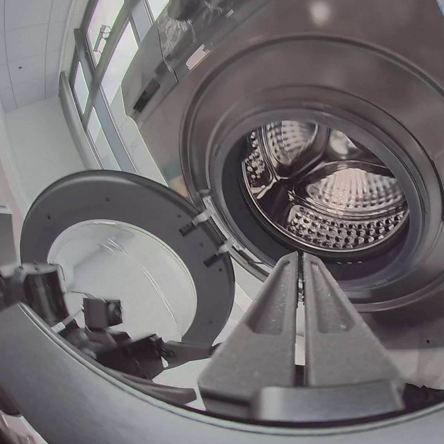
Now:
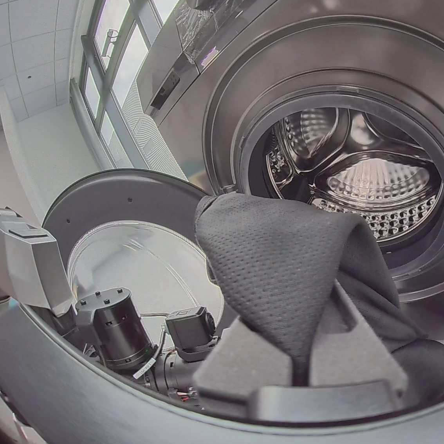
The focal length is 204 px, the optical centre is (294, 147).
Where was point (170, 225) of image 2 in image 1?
[147, 227]
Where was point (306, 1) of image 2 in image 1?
[277, 19]
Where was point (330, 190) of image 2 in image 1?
[309, 197]
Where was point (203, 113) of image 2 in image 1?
[181, 120]
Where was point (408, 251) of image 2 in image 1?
[379, 261]
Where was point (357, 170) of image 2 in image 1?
[336, 178]
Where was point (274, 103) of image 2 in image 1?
[246, 115]
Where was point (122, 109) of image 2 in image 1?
[110, 107]
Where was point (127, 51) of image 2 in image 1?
[118, 48]
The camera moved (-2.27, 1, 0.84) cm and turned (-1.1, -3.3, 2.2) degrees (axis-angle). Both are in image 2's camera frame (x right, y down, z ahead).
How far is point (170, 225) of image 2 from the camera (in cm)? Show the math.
In image 1: (147, 227)
Lens distortion: too large to triangulate
Depth ≈ 29.4 cm
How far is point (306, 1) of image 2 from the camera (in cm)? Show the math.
In image 1: (277, 19)
Lens distortion: too large to triangulate
Depth ≈ 16.7 cm
